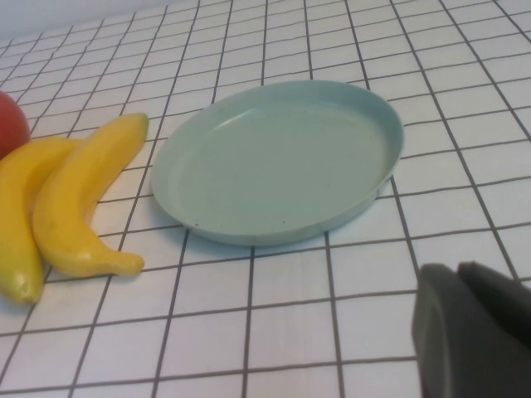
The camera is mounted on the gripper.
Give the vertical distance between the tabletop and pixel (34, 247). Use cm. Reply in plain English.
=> Pixel (34, 247) is 2.8 centimetres above the tabletop.
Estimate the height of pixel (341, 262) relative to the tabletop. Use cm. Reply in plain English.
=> Pixel (341, 262) is 0.0 centimetres above the tabletop.
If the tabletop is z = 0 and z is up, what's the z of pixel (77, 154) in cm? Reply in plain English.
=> Measured up from the tabletop, pixel (77, 154) is at 3.9 centimetres.
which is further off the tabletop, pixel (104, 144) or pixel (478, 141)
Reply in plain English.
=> The one that's higher is pixel (104, 144).
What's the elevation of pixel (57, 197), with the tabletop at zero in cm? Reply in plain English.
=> Pixel (57, 197) is 3.9 centimetres above the tabletop.
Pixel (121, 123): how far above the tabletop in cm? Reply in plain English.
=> Pixel (121, 123) is 2.9 centimetres above the tabletop.
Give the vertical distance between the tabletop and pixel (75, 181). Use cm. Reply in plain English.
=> Pixel (75, 181) is 3.6 centimetres above the tabletop.
